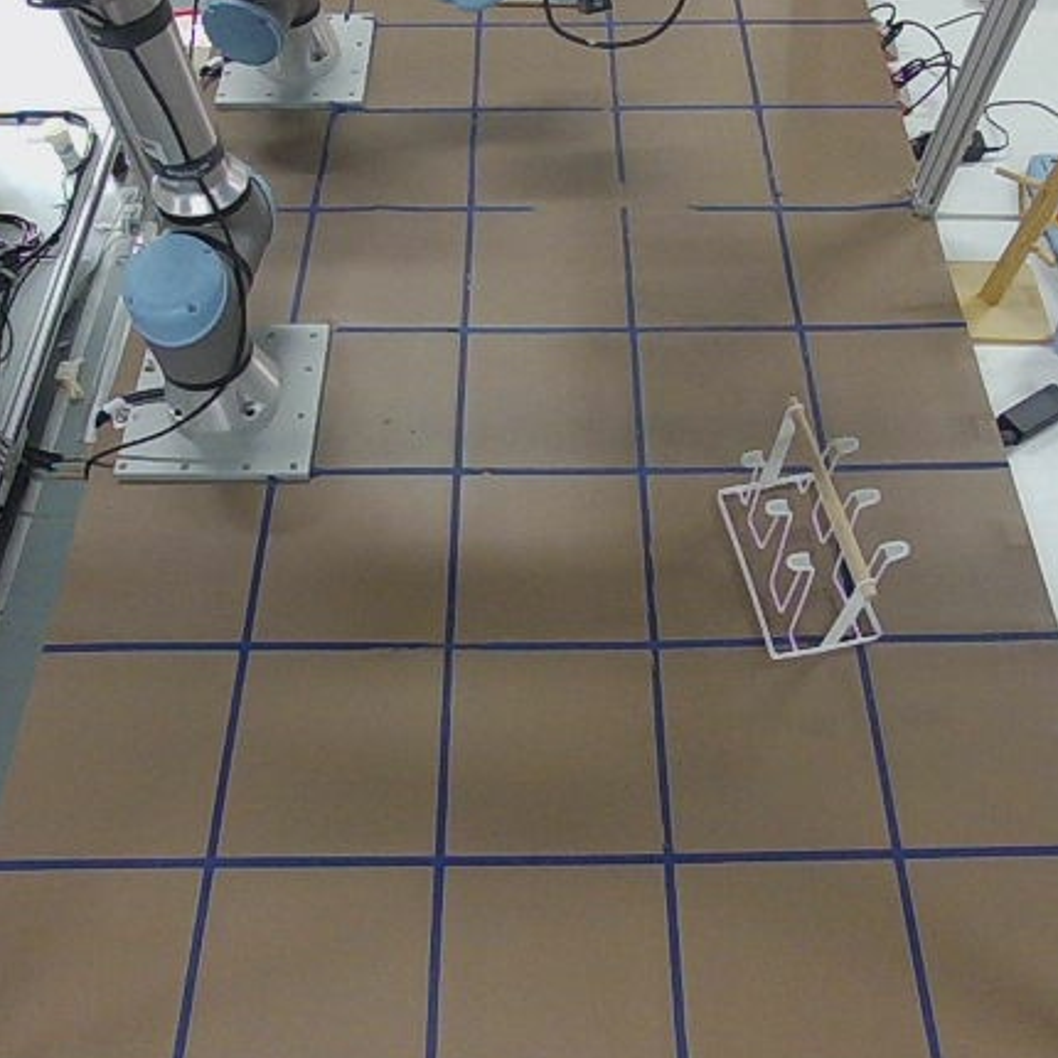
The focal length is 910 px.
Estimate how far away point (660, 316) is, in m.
1.31
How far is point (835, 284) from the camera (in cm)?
134.1
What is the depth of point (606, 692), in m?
1.03
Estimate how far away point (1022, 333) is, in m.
1.38
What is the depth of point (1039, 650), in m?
1.05
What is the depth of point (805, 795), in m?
0.97
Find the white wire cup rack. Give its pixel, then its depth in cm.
(793, 527), 113.9 cm
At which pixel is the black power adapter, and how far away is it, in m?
(1014, 421), 1.281 m
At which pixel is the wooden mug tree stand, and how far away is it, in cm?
(1002, 296), 139.2 cm
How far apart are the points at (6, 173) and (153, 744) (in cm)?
211.2
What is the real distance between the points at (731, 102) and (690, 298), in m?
0.46
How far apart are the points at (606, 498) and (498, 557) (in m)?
0.16
